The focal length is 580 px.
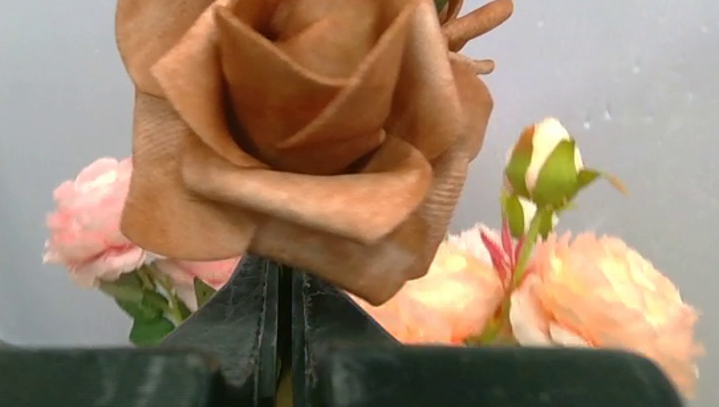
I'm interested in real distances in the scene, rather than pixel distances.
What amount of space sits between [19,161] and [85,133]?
0.404ft

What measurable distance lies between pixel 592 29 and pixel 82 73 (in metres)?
0.48

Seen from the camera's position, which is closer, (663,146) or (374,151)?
(374,151)

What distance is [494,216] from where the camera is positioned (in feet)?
1.62

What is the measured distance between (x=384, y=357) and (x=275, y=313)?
0.206 feet

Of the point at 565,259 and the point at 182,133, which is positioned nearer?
the point at 182,133

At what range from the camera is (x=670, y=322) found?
0.686 ft

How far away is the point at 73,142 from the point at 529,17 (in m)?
0.49

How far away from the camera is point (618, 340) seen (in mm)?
208

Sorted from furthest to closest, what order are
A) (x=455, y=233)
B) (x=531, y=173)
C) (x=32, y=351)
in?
(x=455, y=233), (x=531, y=173), (x=32, y=351)

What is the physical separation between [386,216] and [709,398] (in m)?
0.53

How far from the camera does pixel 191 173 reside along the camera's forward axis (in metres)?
0.08

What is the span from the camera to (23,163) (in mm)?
653

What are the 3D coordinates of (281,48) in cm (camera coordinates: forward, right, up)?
(7.5, -1.0, 2.1)

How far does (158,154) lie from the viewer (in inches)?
3.16

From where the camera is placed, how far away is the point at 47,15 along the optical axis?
557 mm

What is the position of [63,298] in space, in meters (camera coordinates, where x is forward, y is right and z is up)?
(0.724, -0.393, -0.127)

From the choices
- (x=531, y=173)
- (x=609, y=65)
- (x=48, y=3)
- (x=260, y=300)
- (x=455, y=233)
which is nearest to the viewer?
(x=260, y=300)

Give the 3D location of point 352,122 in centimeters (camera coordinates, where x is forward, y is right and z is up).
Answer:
(7.9, -0.1, 1.1)

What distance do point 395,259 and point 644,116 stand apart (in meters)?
0.40

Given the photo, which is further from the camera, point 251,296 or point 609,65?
point 609,65

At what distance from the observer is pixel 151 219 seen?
3.21 inches

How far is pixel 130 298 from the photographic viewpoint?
0.31 metres
